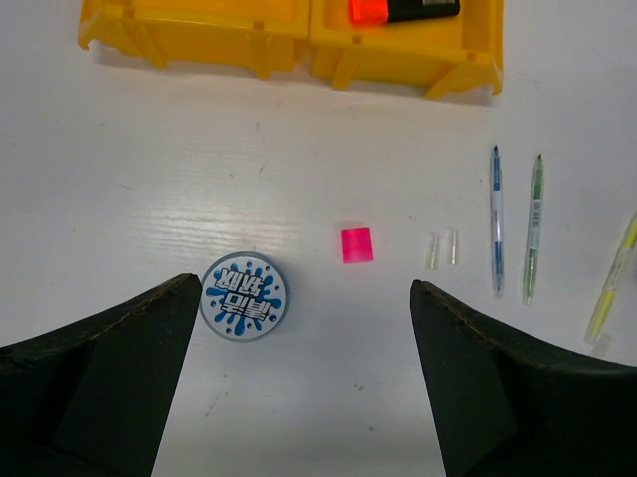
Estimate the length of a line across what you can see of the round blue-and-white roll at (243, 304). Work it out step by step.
Physical size ≈ 6.1 cm
Opposite edges: (243, 252), (243, 340)
Size in the image = 340 - 252 = 88 px
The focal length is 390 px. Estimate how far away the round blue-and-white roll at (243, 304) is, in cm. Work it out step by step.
Depth = focal length * physical size / size in the image = 390 * 6.1 / 88 = 27.0 cm
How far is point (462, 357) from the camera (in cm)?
9.6
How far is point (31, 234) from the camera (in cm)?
32.3
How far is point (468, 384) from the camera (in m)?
0.092
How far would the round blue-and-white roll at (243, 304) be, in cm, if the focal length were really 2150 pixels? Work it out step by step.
Depth = focal length * physical size / size in the image = 2150 * 6.1 / 88 = 149.0 cm
